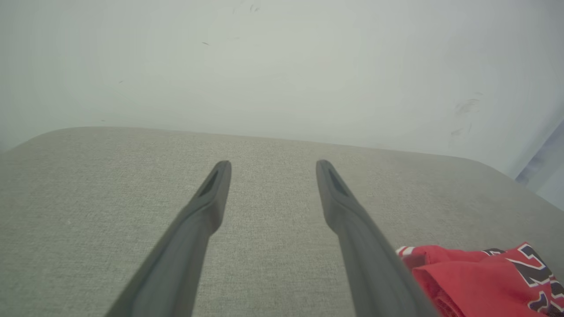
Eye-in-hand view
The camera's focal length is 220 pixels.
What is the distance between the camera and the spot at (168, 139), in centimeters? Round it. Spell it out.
Forty centimetres.
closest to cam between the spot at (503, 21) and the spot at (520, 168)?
The spot at (503, 21).
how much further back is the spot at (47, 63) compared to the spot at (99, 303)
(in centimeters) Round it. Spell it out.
Thirty-two centimetres.
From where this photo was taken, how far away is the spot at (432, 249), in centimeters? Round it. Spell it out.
Twenty-two centimetres.
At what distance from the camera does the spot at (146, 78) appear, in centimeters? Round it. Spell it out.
Fifty-three centimetres.
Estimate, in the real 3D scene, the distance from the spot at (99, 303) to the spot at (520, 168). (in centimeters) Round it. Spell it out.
One hundred forty-one centimetres.
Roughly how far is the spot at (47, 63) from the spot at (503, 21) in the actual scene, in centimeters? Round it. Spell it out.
One hundred twenty-two centimetres.
